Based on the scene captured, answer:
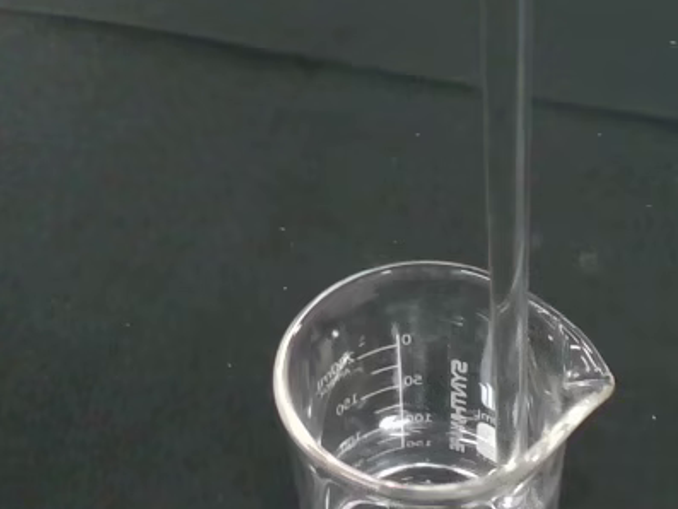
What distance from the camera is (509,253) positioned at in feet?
1.286

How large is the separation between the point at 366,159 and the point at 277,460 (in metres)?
0.151

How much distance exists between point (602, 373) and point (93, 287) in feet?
0.715

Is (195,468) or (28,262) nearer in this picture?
(195,468)

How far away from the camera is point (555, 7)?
511mm

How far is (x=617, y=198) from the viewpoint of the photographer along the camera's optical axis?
0.411 meters

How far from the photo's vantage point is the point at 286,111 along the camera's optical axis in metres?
0.464

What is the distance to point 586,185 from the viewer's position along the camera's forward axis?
0.417 meters

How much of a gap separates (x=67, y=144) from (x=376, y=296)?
24.2 cm

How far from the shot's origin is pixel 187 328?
376 mm

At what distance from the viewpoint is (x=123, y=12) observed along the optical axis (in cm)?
52.9

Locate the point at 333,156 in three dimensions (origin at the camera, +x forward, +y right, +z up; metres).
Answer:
(0.440, -0.002, 0.042)

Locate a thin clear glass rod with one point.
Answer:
[501,137]

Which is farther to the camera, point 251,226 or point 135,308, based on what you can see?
point 251,226

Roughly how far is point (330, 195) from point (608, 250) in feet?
0.366

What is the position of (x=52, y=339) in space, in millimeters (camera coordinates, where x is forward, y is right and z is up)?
(376, -102, -30)

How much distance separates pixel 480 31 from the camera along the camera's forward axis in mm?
499

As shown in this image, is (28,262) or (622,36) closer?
(28,262)
